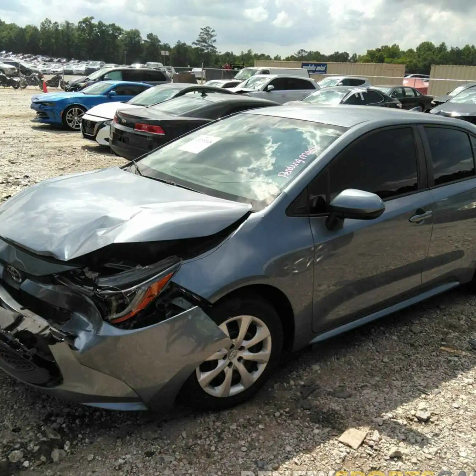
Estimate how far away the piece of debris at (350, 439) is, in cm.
293.2
